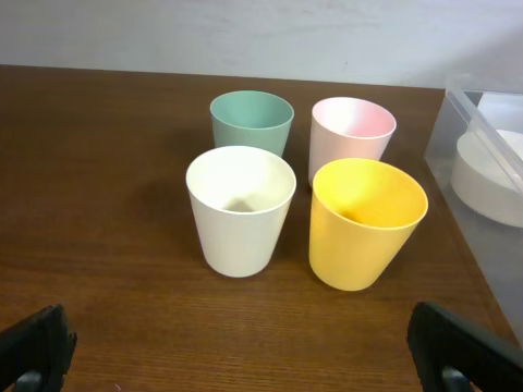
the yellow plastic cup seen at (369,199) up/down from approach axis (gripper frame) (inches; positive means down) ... +2.2
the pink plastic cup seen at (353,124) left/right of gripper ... right
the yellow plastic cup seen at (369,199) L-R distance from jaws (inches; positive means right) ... +4.0
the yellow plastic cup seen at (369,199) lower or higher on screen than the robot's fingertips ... higher
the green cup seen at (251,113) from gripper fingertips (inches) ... 11.7
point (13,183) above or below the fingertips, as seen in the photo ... above
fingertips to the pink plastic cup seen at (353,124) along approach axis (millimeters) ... 286
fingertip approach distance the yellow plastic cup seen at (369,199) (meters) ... 0.187
